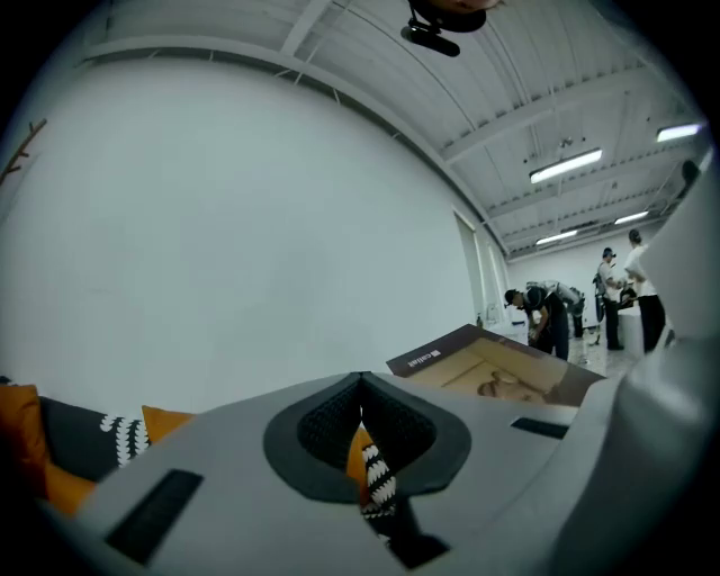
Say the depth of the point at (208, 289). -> In this image, the depth of the point at (208, 289) is roughly 41.7 cm.
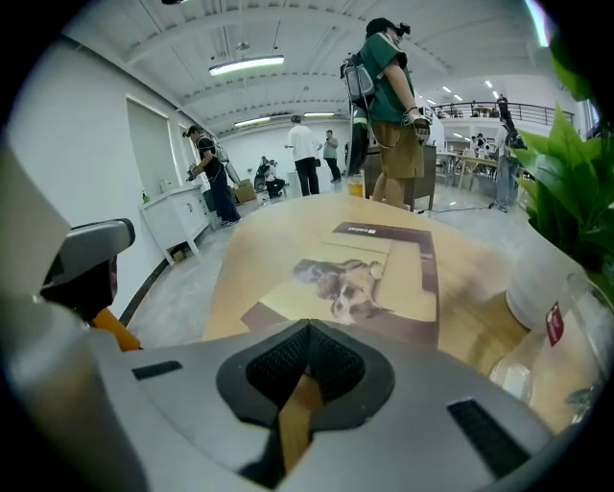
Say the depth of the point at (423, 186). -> In this image, the depth of the point at (423, 186) is roughly 125.5 cm.
